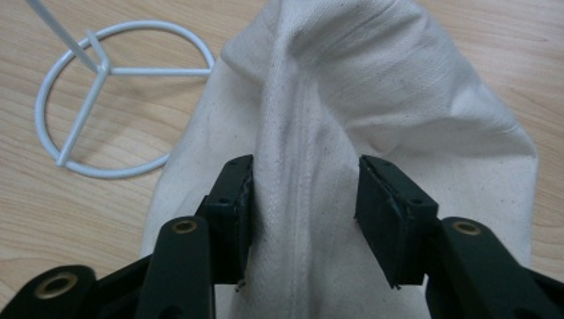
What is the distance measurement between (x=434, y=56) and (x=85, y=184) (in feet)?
0.703

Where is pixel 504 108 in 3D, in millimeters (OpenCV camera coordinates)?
(105, -24, 135)

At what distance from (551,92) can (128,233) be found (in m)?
0.311

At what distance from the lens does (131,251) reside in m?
0.175

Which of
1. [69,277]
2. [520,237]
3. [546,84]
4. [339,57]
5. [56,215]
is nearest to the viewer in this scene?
[69,277]

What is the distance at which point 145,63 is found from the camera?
228 millimetres

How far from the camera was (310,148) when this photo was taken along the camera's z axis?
0.099 m

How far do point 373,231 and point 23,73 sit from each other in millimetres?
286

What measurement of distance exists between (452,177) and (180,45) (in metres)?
0.217

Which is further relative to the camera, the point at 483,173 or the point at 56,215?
the point at 56,215

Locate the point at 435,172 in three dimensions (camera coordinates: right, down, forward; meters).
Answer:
(0.085, 0.007, 0.158)

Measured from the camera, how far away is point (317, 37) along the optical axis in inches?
3.81

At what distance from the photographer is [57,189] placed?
19.1 cm

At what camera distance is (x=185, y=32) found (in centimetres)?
23.4

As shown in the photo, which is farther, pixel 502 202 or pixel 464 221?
pixel 502 202

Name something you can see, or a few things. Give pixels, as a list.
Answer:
- cloth [302,165]

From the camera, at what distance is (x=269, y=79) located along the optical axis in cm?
8.5

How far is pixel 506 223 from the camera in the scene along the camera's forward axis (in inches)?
5.61
